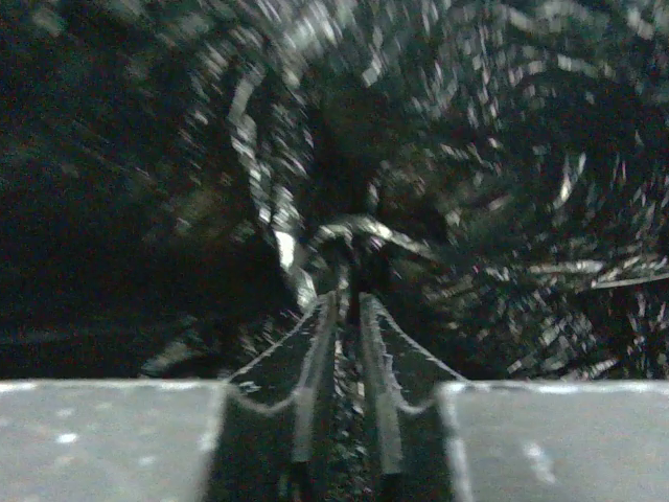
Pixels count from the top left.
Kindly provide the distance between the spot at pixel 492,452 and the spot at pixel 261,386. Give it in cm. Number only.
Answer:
5.2
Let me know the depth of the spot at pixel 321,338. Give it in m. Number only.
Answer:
0.104
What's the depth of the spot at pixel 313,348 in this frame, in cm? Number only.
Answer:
9.6
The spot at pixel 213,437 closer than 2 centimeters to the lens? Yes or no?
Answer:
No
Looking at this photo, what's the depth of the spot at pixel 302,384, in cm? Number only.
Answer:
7.8
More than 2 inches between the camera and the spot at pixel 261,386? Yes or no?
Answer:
Yes
